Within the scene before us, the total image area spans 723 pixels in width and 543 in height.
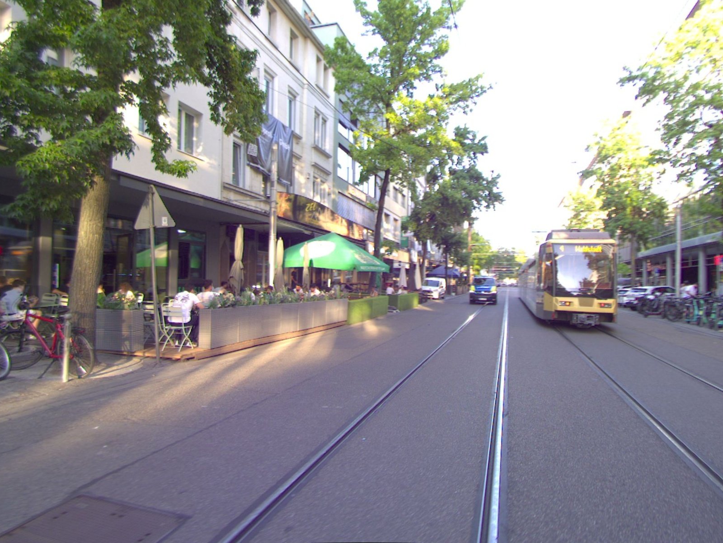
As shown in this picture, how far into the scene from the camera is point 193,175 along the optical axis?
16.1 metres

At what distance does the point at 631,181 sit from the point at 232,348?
105 feet

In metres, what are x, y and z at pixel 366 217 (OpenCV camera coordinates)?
(0.42, -4.12, 35.71)

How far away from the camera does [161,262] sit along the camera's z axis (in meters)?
15.3

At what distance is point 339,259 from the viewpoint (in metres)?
16.6

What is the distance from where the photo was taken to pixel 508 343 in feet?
34.1

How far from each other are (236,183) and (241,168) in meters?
1.33

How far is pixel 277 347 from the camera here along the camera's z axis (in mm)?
9745

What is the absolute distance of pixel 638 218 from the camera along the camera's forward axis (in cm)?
3053

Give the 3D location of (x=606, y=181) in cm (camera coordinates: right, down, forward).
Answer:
(1773, -627, 3193)

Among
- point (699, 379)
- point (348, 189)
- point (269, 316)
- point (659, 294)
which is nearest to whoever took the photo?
point (699, 379)

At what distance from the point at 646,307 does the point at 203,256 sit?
23560mm

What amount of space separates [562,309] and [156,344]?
1260 cm

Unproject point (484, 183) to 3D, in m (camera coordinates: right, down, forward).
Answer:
(9.59, -6.57, 34.73)

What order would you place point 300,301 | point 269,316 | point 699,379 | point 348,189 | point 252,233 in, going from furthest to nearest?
point 348,189
point 252,233
point 300,301
point 269,316
point 699,379

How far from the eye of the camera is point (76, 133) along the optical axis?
618cm

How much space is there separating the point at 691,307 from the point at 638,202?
13175mm

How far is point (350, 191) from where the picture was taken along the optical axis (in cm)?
3148

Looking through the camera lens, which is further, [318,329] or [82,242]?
[318,329]

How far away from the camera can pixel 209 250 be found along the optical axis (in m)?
17.2

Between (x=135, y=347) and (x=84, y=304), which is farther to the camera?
(x=135, y=347)

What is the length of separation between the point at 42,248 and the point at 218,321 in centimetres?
558

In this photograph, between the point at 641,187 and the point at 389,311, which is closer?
the point at 389,311
